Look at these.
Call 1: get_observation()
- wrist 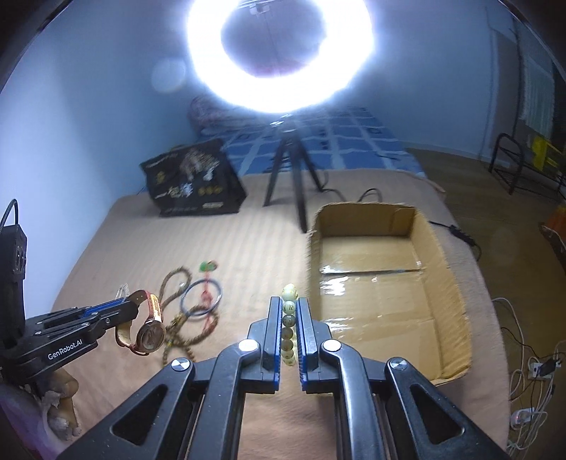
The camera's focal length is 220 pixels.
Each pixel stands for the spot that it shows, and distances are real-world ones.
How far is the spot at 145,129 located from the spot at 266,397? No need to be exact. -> 40 in
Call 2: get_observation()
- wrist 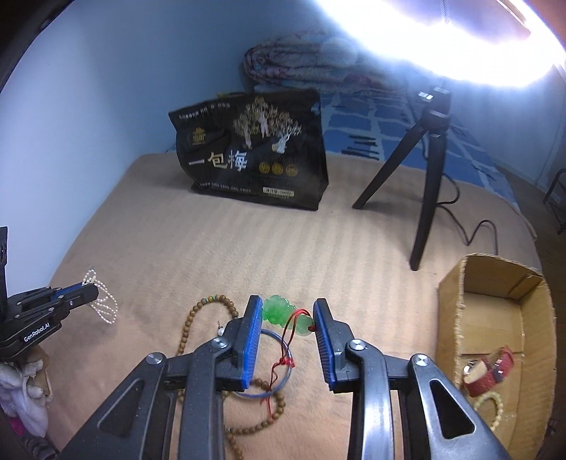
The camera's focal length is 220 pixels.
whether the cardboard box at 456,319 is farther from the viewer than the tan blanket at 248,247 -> nope
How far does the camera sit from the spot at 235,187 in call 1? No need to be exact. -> 17 in
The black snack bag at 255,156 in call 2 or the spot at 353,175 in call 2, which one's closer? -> the black snack bag at 255,156 in call 2
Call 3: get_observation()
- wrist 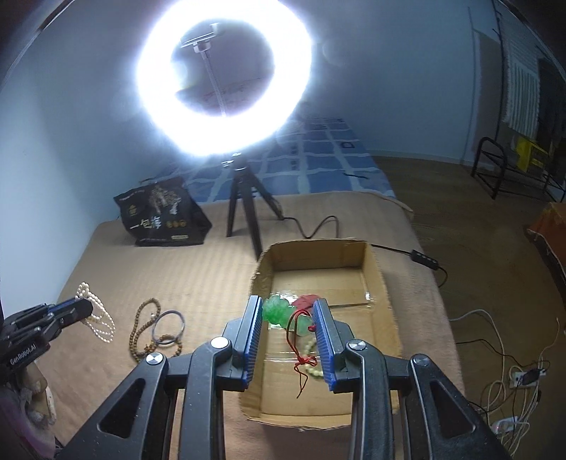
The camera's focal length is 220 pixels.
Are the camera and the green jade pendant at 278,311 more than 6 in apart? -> nope
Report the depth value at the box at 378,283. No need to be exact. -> 11 in
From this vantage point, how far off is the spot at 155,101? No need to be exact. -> 10 in
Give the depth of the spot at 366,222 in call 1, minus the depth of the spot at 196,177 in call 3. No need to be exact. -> -18 in
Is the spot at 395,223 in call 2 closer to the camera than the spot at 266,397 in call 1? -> nope
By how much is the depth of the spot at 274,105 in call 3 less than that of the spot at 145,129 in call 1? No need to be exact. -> 17 in
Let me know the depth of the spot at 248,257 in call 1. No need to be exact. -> 14 in
